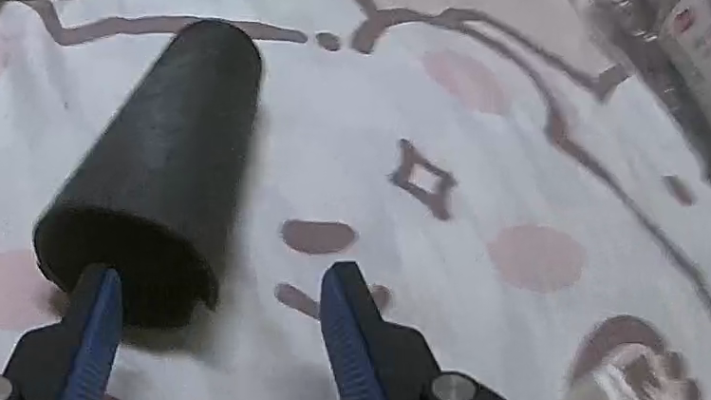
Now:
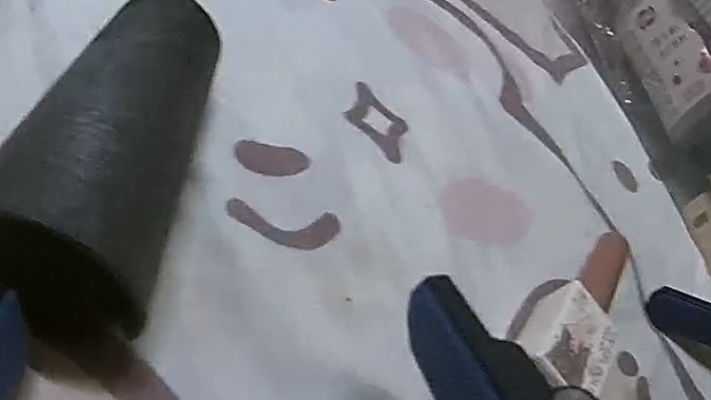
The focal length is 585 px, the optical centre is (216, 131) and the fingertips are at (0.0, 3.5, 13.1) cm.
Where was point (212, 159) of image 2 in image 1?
[259, 244]
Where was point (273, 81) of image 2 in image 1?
[316, 151]
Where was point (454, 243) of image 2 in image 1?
[507, 295]
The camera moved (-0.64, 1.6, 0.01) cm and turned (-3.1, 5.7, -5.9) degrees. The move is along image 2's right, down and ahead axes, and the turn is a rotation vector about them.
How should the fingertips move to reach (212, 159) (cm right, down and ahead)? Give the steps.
Same point in image 1: (259, 244)
Lens distortion: small
With the camera's turn undone = (259, 244) rotated by (3.1, -5.7, 5.9) degrees = (191, 212)
Shift in y = 212 - 159 = 53 px
Pixels from centre = 212 - 131 = 81 px
Depth = (focal length · move down - pixels from centre · move ahead) / shift = (585 · 1.6 - 81 · 0.01) / 53 = (936 - 0.81) / 53 = 935.19 / 53 = 17.6 cm
Right of the camera = (x - centre x) · depth / focal length = (212 - 216) · 17.6 / 585 = -0.1 cm
Down from the camera = (y - centre y) · depth / focal length = (159 - 131) · 17.6 / 585 = 0.8 cm
From the fingertips = (right, down, depth) - fingertips = (-0.1, 0.8, 17.6) - (0.0, 3.5, 13.1) = (-0.1, -2.7, 4.5) cm
Would closing now pinch that exact spot? no
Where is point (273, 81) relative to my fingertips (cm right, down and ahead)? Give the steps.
Same point in image 1: (316, 151)
Lens distortion: small
With the camera's turn undone = (316, 151) rotated by (3.1, -5.7, 5.9) degrees = (256, 126)
Shift in y = 126 - 81 = 45 px
Pixels from centre = 126 - 131 = -5 px
Depth = (focal length · move down - pixels from centre · move ahead) / shift = (585 · 1.6 - (-5) · 0.01) / 45 = (936 - (-0.05)) / 45 = 936.05 / 45 = 20.8 cm
Right of the camera = (x - centre x) · depth / focal length = (273 - 216) · 20.8 / 585 = 2.0 cm
Down from the camera = (y - centre y) · depth / focal length = (81 - 131) · 20.8 / 585 = -1.8 cm
From the fingertips = (right, down, depth) - fingertips = (2.0, -1.8, 20.8) - (0.0, 3.5, 13.1) = (2.0, -5.3, 7.7) cm
Would closing now pinch that exact spot? no
